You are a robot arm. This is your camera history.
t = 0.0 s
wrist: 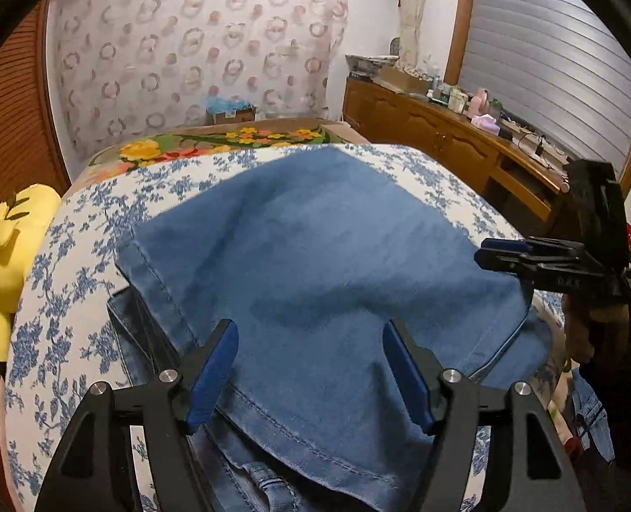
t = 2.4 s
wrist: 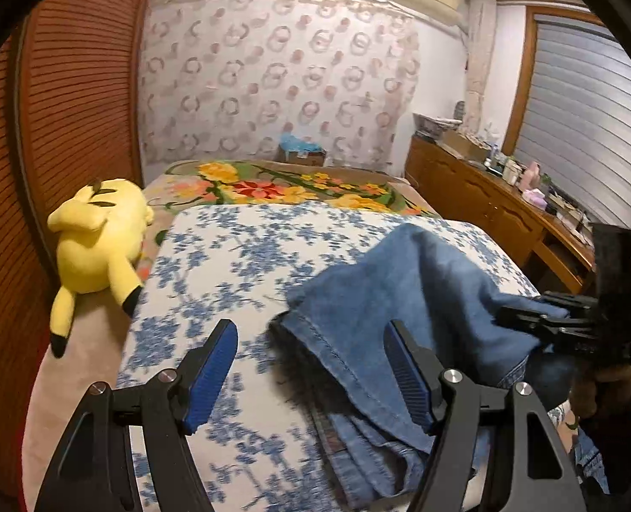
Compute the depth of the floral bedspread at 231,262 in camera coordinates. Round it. 33cm
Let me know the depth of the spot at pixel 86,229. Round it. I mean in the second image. 36cm
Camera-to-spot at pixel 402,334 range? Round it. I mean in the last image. 10cm
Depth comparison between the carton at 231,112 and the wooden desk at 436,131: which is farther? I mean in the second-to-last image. the carton
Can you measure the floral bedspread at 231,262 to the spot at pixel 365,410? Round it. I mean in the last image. 24cm
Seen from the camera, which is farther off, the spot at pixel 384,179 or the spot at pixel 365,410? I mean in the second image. the spot at pixel 384,179
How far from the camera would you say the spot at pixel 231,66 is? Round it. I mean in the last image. 150cm
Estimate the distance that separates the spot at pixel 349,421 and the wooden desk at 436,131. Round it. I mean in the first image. 167cm
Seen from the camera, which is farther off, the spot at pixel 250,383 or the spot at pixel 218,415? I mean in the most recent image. the spot at pixel 250,383
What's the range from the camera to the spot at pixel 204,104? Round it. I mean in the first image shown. 161cm
